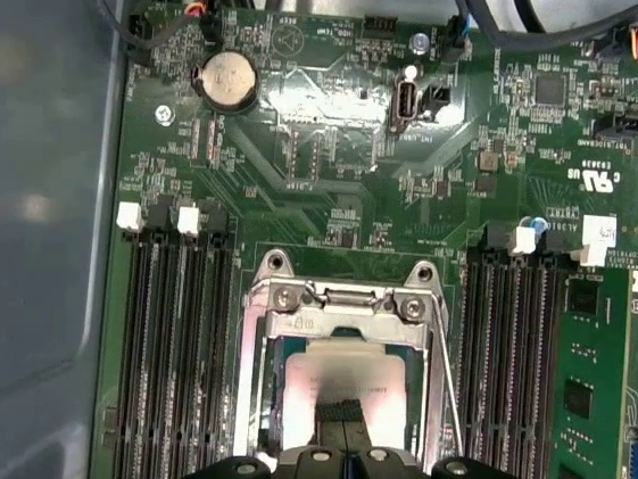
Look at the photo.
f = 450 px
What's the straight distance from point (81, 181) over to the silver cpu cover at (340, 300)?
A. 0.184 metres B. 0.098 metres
B
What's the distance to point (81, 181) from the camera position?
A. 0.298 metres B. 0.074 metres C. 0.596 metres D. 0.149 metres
D
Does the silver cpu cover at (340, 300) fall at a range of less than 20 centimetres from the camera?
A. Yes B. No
A
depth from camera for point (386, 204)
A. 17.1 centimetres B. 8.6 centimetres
A
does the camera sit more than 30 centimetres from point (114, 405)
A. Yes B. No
B
